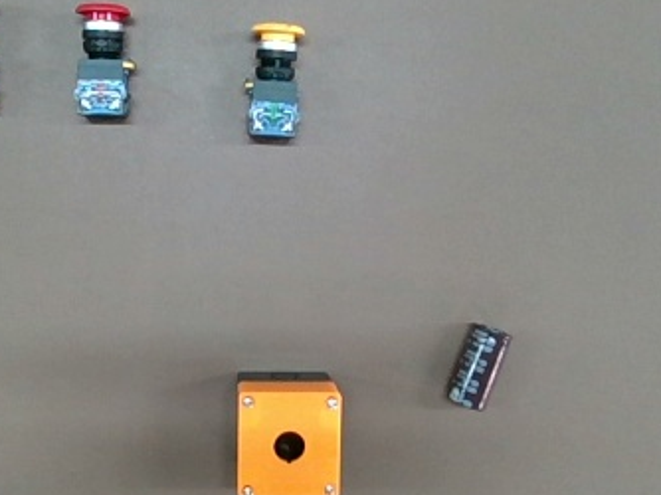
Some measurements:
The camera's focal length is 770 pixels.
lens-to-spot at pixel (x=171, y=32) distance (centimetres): 56
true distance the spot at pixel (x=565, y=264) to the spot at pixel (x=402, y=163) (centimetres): 15
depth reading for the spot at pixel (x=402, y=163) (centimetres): 59
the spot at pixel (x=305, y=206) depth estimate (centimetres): 58
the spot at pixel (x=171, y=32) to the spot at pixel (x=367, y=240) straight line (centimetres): 21
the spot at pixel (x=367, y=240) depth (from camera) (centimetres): 59
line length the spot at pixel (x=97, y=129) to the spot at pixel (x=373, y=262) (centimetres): 23
